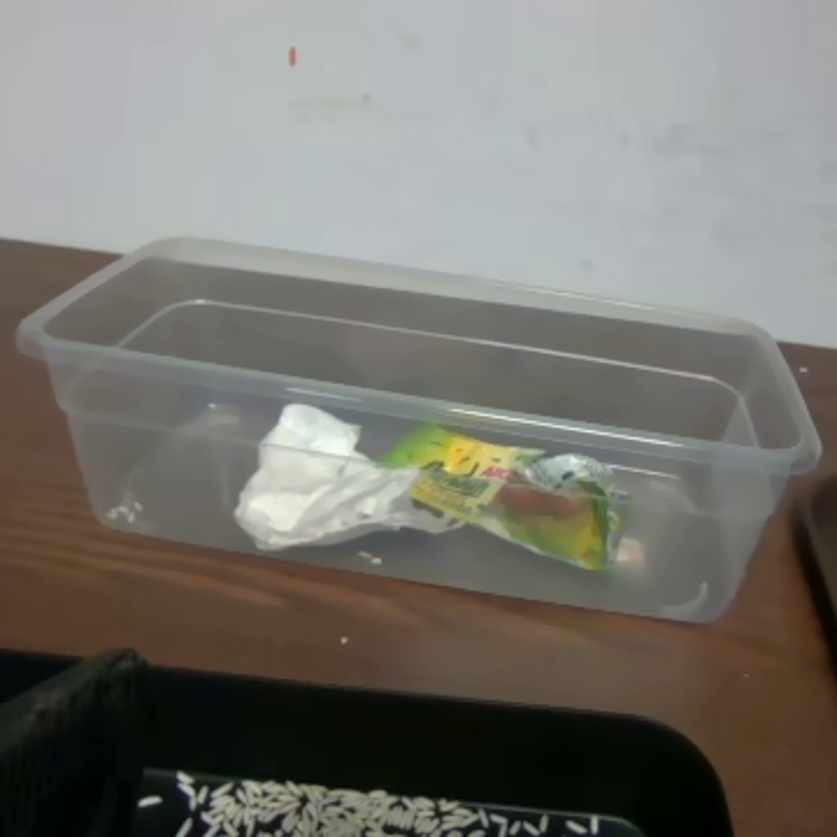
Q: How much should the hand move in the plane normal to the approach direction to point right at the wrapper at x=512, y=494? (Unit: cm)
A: Left: 0.1 centimetres and down: 8.8 centimetres
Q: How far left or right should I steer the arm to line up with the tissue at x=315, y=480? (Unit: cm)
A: Left: 8.4 centimetres
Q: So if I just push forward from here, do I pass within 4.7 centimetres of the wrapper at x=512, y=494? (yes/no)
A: No
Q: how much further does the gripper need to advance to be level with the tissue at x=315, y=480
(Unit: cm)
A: Roughly 20.1 centimetres
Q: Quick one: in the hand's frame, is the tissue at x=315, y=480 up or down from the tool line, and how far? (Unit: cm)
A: Down: 8.9 centimetres
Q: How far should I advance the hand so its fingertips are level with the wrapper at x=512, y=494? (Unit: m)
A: Roughly 0.188 metres
